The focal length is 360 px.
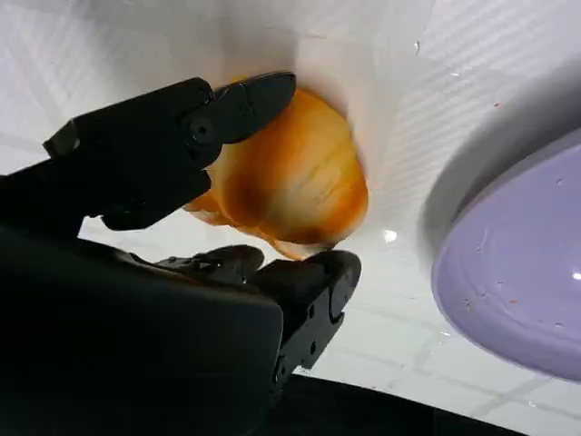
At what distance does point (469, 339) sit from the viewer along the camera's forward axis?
7.87 inches

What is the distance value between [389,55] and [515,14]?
0.124ft

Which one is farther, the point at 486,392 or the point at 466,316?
the point at 486,392

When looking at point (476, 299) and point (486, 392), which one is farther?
point (486, 392)

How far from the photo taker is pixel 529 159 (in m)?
0.12

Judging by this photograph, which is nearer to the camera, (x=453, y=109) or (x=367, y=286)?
(x=453, y=109)

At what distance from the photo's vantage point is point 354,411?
63.0cm

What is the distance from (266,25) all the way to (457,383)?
1.059 ft

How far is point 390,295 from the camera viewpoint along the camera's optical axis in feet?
0.78

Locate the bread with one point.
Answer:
(290,182)

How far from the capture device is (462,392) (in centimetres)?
32.3

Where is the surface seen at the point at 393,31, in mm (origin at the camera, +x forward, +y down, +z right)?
(119, -64, 35)

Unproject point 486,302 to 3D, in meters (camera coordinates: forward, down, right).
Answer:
(0.197, 0.046, 0.109)

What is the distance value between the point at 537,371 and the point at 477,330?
0.04m

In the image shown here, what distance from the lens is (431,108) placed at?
5.29 inches

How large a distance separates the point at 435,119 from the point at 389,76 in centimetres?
2.5

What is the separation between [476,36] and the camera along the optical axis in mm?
113

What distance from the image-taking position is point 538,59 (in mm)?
113
